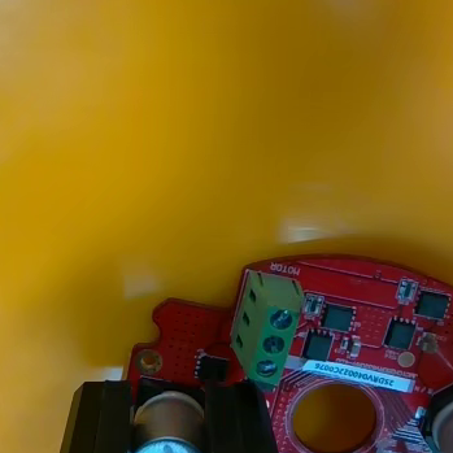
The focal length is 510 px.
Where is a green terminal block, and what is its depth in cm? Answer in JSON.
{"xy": [268, 317], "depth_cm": 10.2}
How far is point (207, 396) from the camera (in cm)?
9.8
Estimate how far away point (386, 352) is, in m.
0.116
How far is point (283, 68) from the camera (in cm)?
10.5
